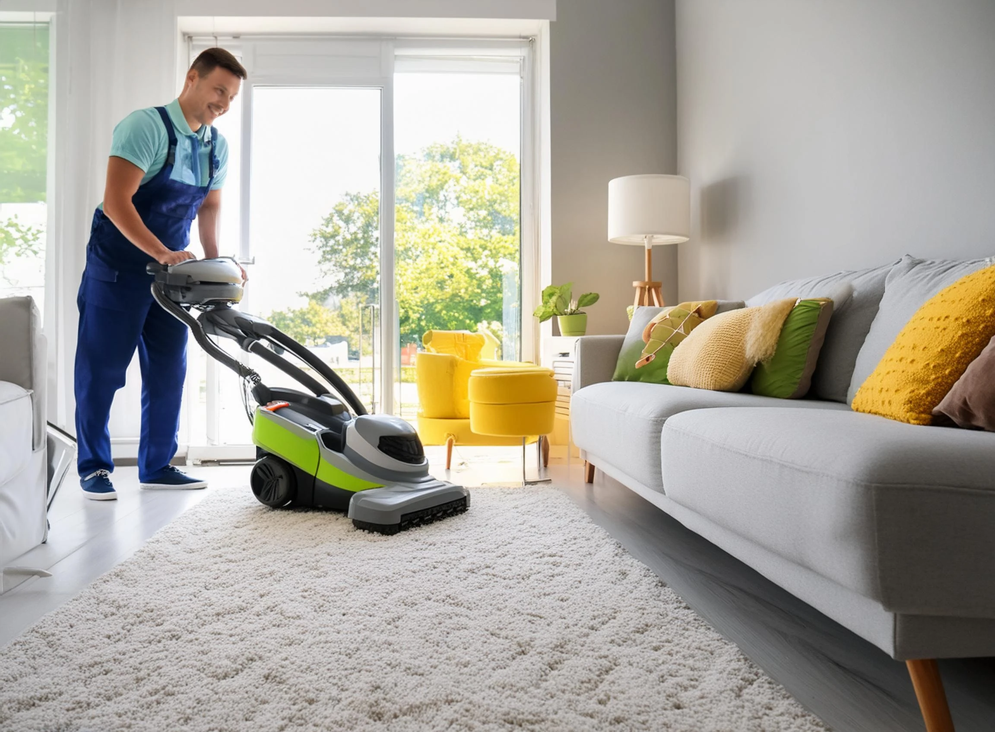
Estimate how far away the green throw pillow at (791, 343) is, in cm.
205.3
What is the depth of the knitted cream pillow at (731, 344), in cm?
215.8
